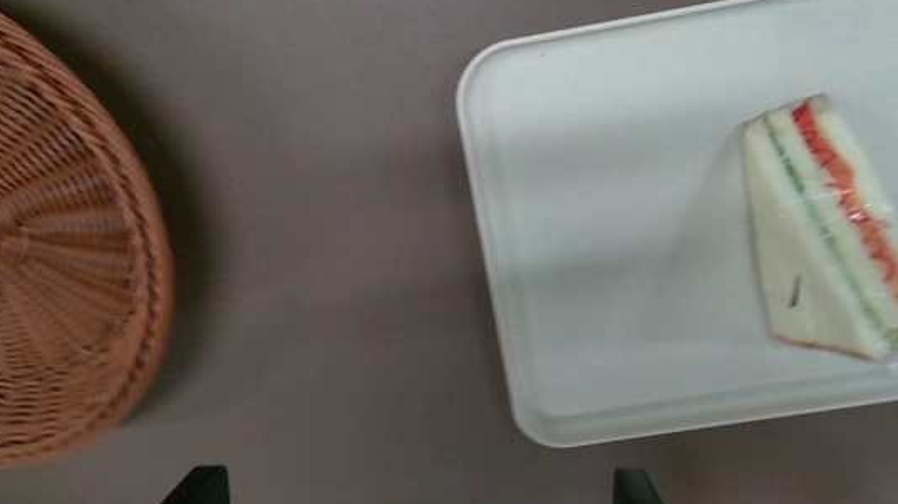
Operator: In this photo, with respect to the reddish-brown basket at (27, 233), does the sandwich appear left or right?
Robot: right
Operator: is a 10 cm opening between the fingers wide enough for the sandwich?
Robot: Yes
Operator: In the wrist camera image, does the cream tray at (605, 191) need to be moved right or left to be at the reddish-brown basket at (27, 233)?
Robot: left
